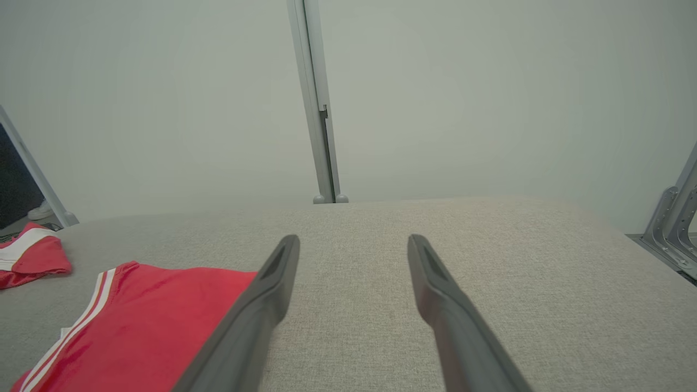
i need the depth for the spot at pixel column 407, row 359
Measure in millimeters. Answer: ~221 millimeters
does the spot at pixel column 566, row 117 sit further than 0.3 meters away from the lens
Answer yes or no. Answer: yes
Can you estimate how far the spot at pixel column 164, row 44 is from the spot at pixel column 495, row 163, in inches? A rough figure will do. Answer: ~37 inches
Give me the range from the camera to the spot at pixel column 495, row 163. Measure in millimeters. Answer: ~741 millimeters
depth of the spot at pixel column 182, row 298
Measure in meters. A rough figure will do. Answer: ~0.26 meters
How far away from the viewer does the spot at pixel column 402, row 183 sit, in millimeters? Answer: ~795 millimeters
